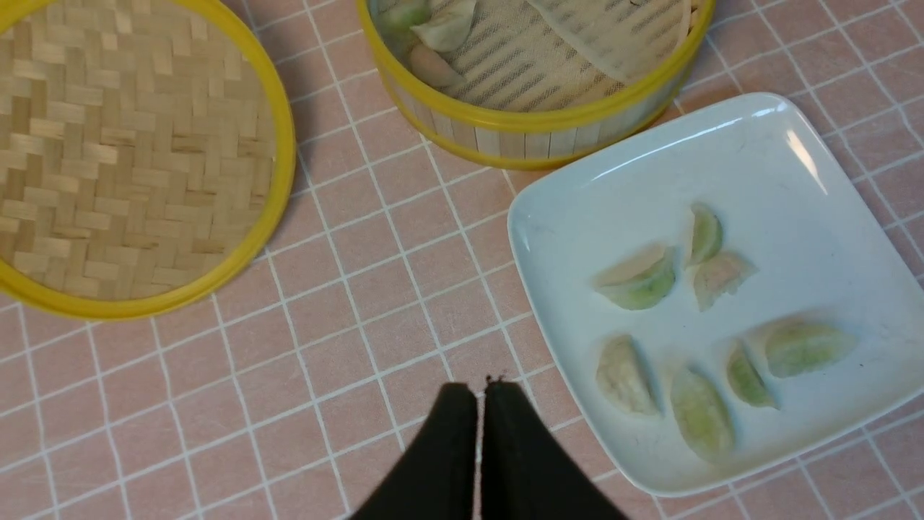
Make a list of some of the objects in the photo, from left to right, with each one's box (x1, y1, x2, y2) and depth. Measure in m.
1. woven bamboo lid: [0, 0, 278, 302]; 0.506 m
2. bamboo steamer basket: [357, 0, 715, 170]; 0.454 m
3. white square plate: [509, 94, 924, 496]; 0.473 m
4. green dumpling: [596, 247, 676, 311]; 0.448 m
5. green dumpling: [671, 369, 736, 462]; 0.430 m
6. green dumpling: [687, 203, 723, 266]; 0.464 m
7. green dumpling: [726, 339, 778, 409]; 0.434 m
8. green dumpling: [765, 323, 857, 378]; 0.421 m

